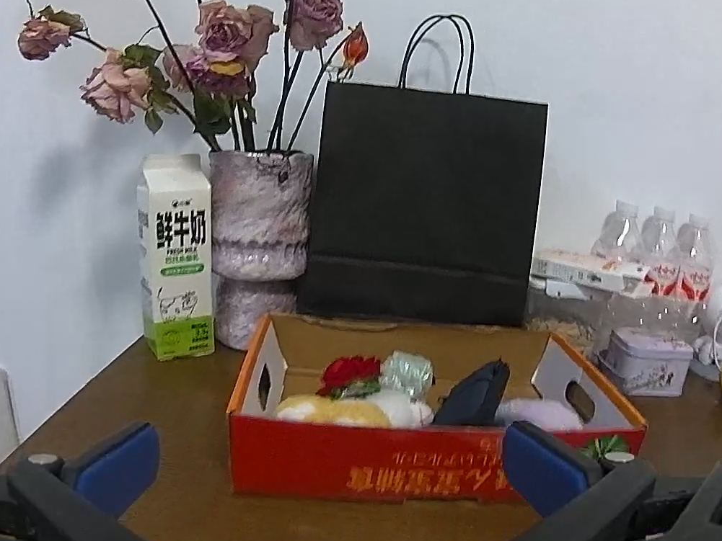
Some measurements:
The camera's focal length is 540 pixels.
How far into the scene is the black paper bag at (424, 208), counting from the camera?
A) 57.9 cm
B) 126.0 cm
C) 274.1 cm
A) 57.9 cm
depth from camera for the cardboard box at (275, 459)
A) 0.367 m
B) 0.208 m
A) 0.367 m
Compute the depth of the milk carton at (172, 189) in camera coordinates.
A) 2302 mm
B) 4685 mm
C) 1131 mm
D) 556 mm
D) 556 mm
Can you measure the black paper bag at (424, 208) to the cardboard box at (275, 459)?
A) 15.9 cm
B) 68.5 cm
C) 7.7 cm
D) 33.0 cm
D) 33.0 cm
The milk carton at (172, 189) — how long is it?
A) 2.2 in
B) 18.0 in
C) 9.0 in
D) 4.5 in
C) 9.0 in
